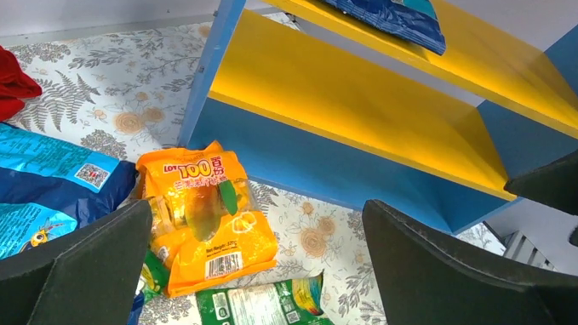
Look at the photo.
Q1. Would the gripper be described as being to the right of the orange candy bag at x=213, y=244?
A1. Yep

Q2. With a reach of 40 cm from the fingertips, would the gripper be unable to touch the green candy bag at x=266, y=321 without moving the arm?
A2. Nope

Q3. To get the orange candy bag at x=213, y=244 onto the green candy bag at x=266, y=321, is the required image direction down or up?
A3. down

